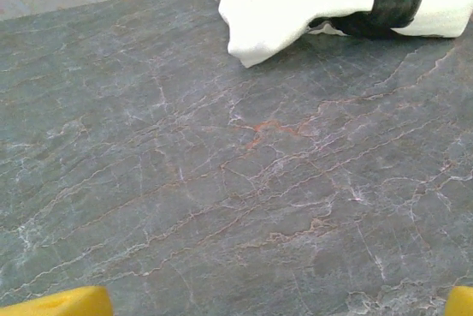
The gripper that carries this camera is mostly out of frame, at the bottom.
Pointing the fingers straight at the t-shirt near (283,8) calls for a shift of 0.2 inches right and 3.0 inches up.
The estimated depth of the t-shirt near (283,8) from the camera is 9.1 inches.
